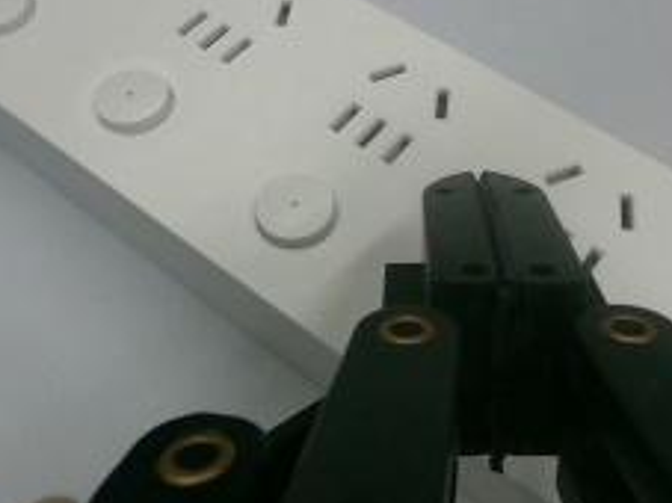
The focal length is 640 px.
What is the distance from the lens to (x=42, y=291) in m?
0.15

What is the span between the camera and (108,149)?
13.3cm

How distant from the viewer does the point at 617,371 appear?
0.215 ft

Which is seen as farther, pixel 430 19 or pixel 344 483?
pixel 430 19

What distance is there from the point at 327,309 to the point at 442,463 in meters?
0.06

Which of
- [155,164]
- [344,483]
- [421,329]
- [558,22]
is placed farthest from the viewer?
[558,22]

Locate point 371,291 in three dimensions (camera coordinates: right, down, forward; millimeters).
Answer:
(7, 7, 113)

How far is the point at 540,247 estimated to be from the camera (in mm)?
85

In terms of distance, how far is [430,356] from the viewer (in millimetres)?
71

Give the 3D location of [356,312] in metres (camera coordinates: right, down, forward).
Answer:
(0.004, 0.011, 0.112)

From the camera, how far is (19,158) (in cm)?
17.1

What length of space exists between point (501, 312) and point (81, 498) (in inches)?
3.71

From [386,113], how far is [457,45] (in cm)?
6.2

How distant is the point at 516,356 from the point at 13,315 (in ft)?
0.38

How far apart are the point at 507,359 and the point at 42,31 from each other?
12.5 centimetres

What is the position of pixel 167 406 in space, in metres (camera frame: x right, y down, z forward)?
(-0.034, 0.032, 0.137)

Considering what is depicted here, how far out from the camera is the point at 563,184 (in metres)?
0.12

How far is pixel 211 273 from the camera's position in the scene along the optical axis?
0.414 ft

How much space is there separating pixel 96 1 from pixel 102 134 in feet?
0.12

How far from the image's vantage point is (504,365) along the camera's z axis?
8.2cm

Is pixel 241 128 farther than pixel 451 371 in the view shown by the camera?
Yes

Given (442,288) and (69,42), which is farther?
(69,42)

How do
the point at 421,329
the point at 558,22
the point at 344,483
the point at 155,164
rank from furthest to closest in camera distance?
the point at 558,22, the point at 155,164, the point at 421,329, the point at 344,483
